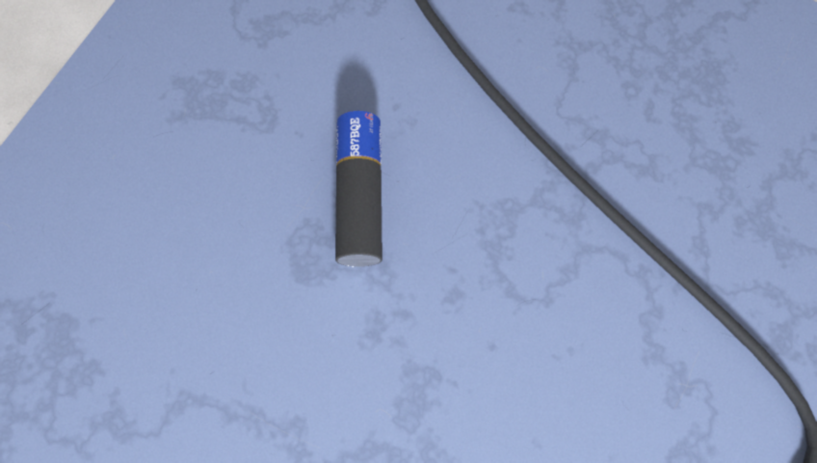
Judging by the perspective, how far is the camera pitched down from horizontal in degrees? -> roughly 71°
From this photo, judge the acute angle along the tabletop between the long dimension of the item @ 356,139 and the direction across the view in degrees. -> roughly 88°
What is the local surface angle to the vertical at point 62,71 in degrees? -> roughly 86°
